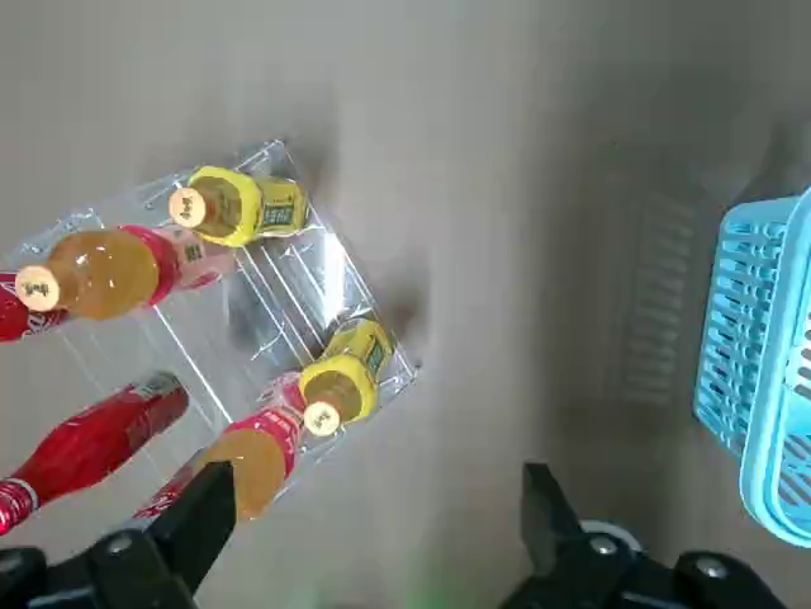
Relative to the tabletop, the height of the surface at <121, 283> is ten inches.
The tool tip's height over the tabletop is seventeen inches.
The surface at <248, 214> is seven inches above the tabletop.
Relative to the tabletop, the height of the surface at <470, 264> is zero inches.
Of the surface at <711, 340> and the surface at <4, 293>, the surface at <4, 293> is higher.
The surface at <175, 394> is six inches above the tabletop.
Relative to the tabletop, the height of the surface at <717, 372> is two inches.
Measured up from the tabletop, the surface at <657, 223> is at zero inches.
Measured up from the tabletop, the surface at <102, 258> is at ten inches.
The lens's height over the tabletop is twenty-two inches.
